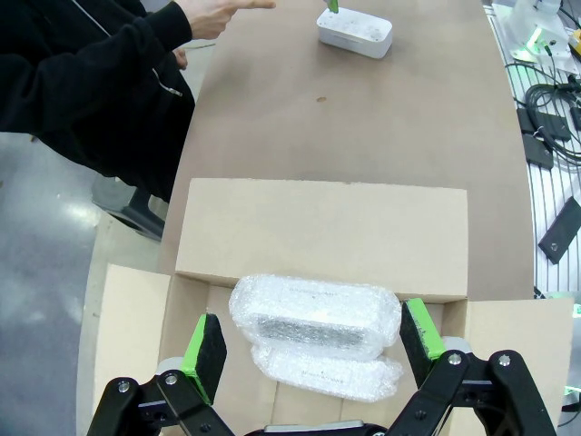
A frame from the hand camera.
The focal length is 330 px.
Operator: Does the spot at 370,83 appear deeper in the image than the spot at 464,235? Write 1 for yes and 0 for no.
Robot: 1
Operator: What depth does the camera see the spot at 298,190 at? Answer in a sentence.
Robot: The spot at 298,190 is at a depth of 0.377 m.
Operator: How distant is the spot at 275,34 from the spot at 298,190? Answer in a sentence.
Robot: The estimated distance from the spot at 275,34 to the spot at 298,190 is 0.414 m.
